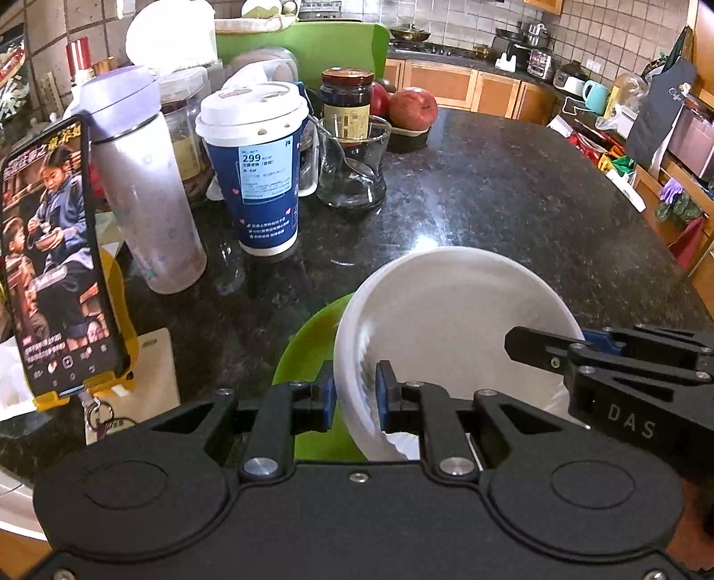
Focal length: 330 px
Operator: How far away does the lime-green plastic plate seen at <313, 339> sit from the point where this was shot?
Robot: Approx. 21.3 centimetres.
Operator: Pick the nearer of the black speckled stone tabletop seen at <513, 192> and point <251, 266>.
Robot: Point <251, 266>.
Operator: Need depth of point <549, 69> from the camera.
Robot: Approx. 193.9 centimetres.
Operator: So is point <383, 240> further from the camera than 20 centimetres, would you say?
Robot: Yes.
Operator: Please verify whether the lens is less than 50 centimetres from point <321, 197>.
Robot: Yes.
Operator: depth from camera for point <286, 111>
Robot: Approx. 21.0 centimetres.
